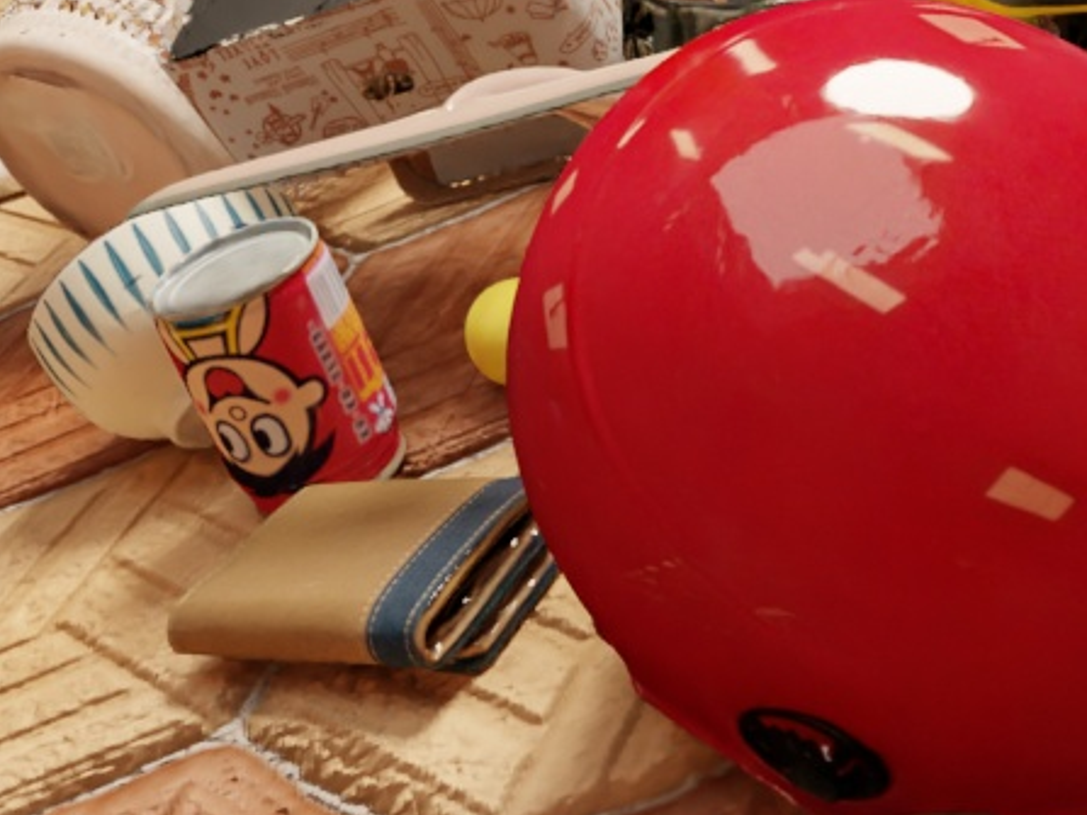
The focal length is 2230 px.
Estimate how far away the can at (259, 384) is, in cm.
80.6
